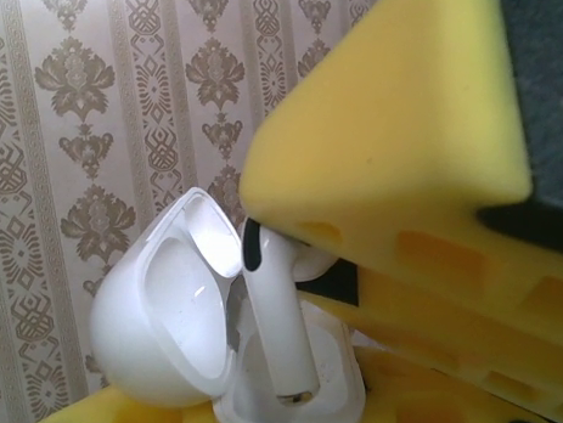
[request] From the camera's point of view, is the open case at 287,417 or pixel 303,40 farther away?
(A) the open case at 287,417
(B) pixel 303,40
[reply] B
[request] How far is the white bud at 277,308 from me, looking through this camera?
(A) 37 mm
(B) 22 mm
(C) 61 mm
(D) 102 mm
[reply] C
[request] Who is nearer to the camera, pixel 209,24 or pixel 39,1?
(A) pixel 39,1
(B) pixel 209,24
[reply] A
[request] Say whether pixel 206,215 is located less than 57 mm from the camera that shot this.
(A) No
(B) Yes
[reply] A
[request] Who is nearer to the camera, pixel 479,320 or pixel 531,38?
(A) pixel 531,38
(B) pixel 479,320
[reply] A
[request] I'd like the distance from the camera to pixel 138,176.
(A) 467 mm
(B) 911 mm
(C) 122 mm
(D) 239 mm
[reply] A
[request] Can you measure the white bud at 277,308 to the open case at 287,417?
[reply] 15 mm
